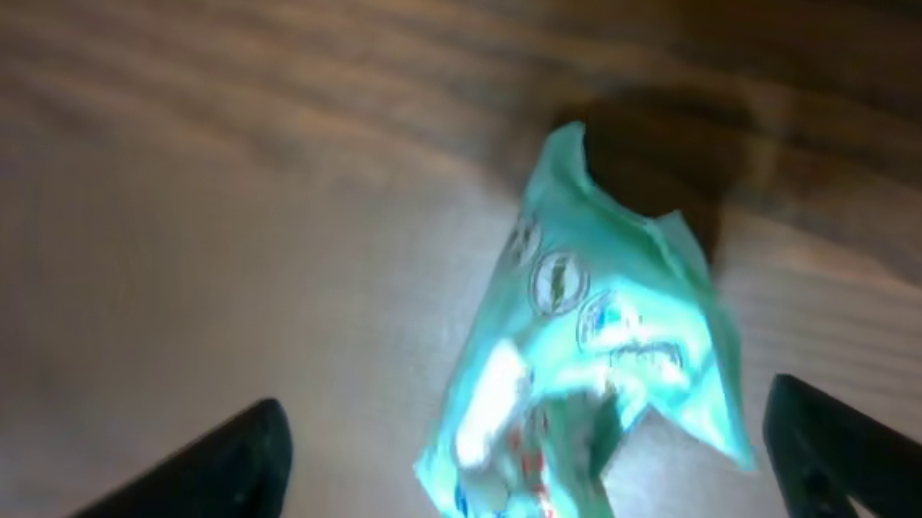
I can touch the teal packet seen at x=599, y=342 with my fingertips by moving 1.6 centimetres right, 1.4 centimetres up and 1.0 centimetres forward.
